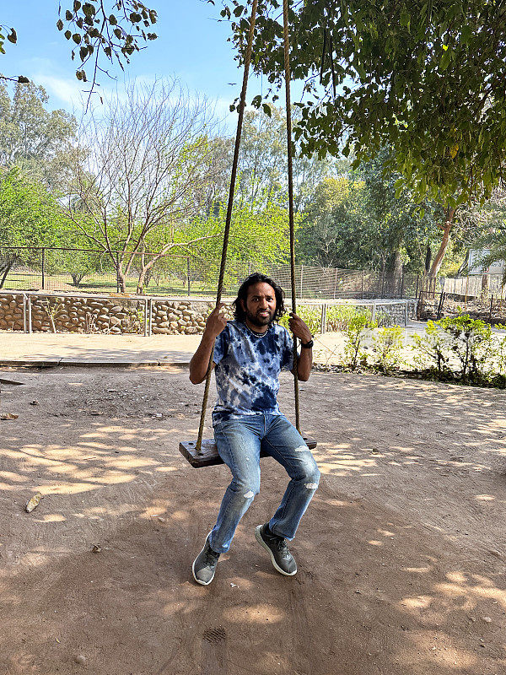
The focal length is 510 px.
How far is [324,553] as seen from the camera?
2.91m

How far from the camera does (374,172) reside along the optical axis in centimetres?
2664

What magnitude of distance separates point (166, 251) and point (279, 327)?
16.3 m

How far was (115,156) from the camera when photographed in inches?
682

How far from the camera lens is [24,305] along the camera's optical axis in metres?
13.2

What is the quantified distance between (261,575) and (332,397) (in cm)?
431

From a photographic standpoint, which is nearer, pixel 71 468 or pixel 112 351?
pixel 71 468

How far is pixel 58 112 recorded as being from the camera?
53.3 meters

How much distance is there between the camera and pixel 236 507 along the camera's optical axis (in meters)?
2.45

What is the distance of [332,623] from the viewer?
2318mm

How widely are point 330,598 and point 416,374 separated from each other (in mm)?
6552

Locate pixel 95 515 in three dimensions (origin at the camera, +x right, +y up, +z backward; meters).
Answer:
(-1.00, -1.14, -3.25)

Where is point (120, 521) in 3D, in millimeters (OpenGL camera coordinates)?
(-835, -1153, -3197)

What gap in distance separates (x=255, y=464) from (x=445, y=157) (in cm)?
377

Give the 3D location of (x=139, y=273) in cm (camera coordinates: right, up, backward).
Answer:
(-402, 225, -1802)

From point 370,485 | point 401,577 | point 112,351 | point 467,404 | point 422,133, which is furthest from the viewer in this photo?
point 112,351

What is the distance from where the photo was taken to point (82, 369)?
8.70 m

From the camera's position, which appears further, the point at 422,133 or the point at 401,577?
the point at 422,133

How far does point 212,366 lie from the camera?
2795mm

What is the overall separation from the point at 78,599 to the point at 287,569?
1.04 meters

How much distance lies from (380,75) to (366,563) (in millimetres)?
4328

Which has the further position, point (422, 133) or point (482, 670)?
point (422, 133)

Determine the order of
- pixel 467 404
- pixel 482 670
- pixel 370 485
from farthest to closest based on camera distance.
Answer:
pixel 467 404 > pixel 370 485 > pixel 482 670
